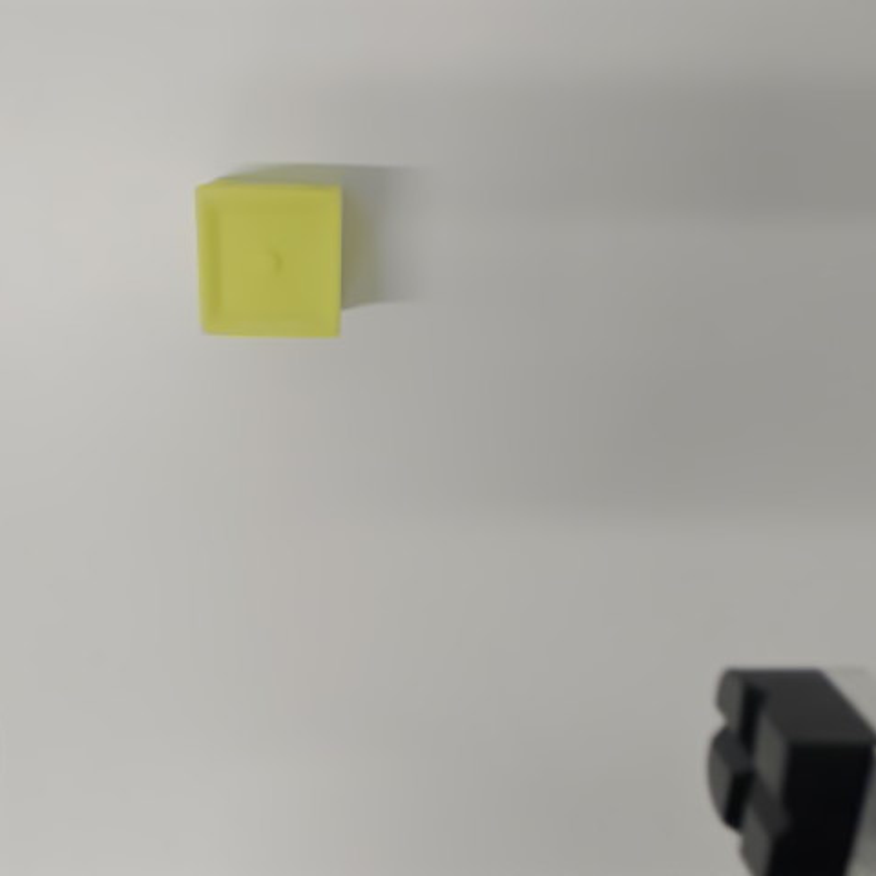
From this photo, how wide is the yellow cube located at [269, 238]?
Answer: 5.3 cm
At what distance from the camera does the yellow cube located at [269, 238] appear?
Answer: 34.6 cm
